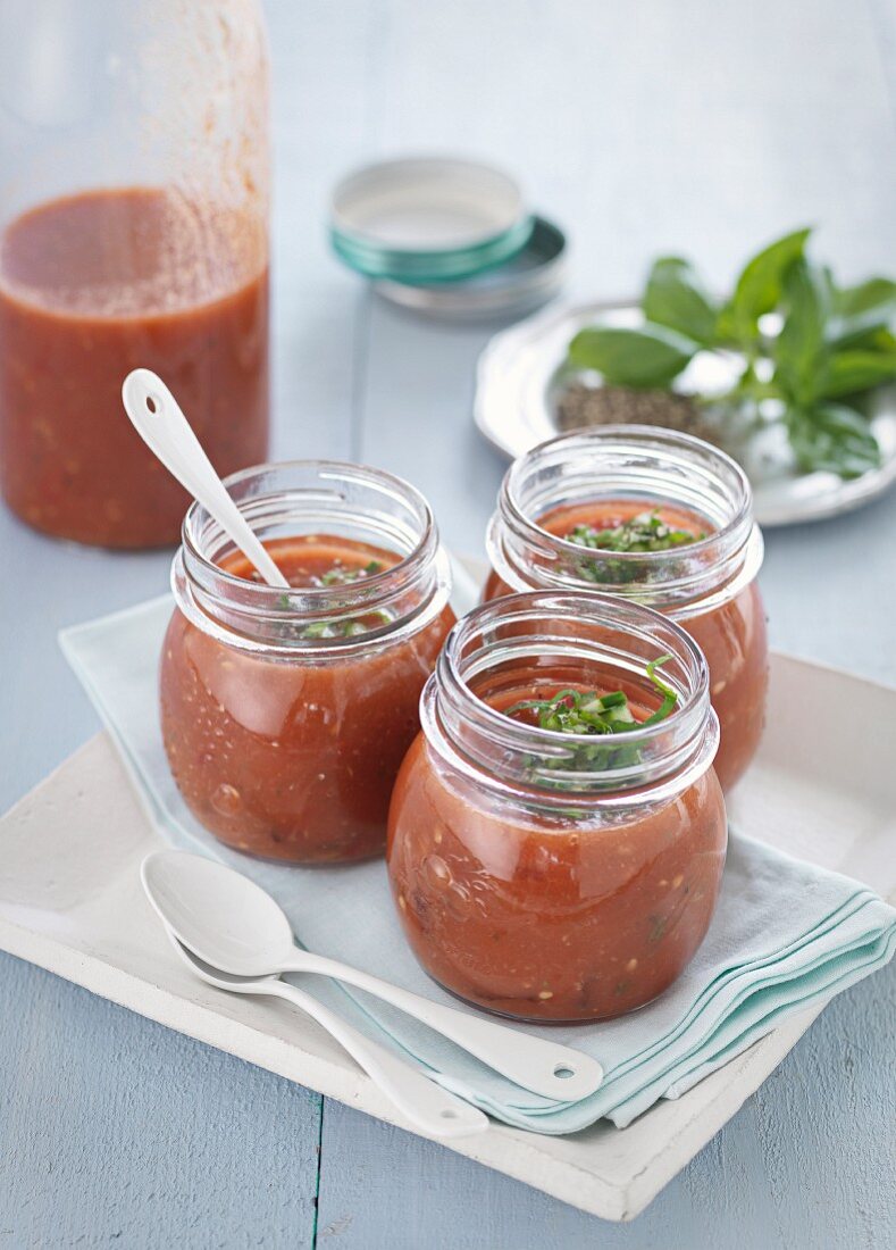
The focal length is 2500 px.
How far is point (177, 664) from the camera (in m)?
0.64
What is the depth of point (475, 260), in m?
0.96
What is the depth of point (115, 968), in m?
0.62
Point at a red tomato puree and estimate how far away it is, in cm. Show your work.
Pixel: (550, 888)
Opposite edges: (390, 860), (710, 915)
Span in the image = √((710 - 390)² + (915 - 860)²) = 325 px
Physical span ≈ 7.6 cm
Depth = focal length × physical span / span in the image = 2500 × 7.6 / 325 = 58.5 cm
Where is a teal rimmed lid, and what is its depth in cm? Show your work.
Pixel: (427, 221)
Opposite edges: (331, 223), (530, 217)
Span in the image = √((530 - 331)² + (223 - 217)²) = 199 px
Physical span ≈ 8.0 cm
Depth = focal length × physical span / span in the image = 2500 × 8.0 / 199 = 100.5 cm
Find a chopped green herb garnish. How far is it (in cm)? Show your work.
Pixel: (596, 722)
Opposite edges: (508, 715), (676, 702)
Span in the image = √((676 - 508)² + (715 - 702)²) = 169 px
Physical span ≈ 4.0 cm
Depth = focal length × physical span / span in the image = 2500 × 4.0 / 169 = 59.2 cm
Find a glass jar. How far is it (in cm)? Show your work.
Pixel: (557, 813)
Opposite edges: (545, 1019), (571, 591)
Span in the image = √((571 - 545)² + (1019 - 591)²) = 429 px
Physical span ≈ 10.1 cm
Depth = focal length × physical span / span in the image = 2500 × 10.1 / 429 = 58.9 cm
